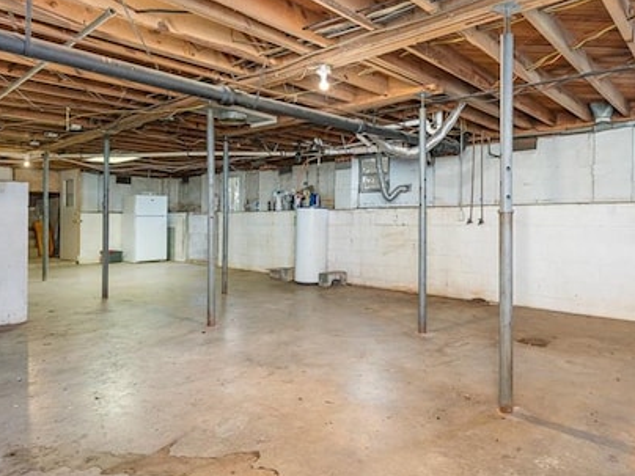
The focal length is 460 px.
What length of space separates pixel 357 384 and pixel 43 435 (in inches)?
64.8

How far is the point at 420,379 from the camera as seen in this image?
2.98 metres

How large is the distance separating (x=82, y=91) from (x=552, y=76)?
430 centimetres

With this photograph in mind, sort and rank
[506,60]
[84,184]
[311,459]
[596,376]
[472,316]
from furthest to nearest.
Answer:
[84,184] > [472,316] > [596,376] > [506,60] > [311,459]

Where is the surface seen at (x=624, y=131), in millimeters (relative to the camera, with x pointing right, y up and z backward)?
(3449, 1197, -4801)

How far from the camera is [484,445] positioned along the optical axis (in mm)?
2113

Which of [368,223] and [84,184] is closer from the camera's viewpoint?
[368,223]

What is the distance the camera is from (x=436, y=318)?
4.77 m

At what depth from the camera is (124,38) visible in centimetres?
303

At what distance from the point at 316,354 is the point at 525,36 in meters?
2.78

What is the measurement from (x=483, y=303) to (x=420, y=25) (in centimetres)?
384

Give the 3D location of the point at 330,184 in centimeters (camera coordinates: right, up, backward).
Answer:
(28, 100, -847)

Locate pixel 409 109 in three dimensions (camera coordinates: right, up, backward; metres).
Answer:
(1.07, 1.48, -5.11)

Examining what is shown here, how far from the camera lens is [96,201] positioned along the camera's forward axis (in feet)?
36.0

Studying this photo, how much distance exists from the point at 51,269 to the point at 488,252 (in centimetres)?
806

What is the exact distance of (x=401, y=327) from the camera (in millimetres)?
4393

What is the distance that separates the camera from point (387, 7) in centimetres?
255

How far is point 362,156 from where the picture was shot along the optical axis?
296 inches

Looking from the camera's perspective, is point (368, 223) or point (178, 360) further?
point (368, 223)

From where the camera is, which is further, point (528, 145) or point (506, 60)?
point (528, 145)

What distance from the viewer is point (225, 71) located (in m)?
3.72

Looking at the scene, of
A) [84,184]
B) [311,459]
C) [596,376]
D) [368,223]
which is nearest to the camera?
[311,459]

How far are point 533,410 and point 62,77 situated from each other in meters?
4.29
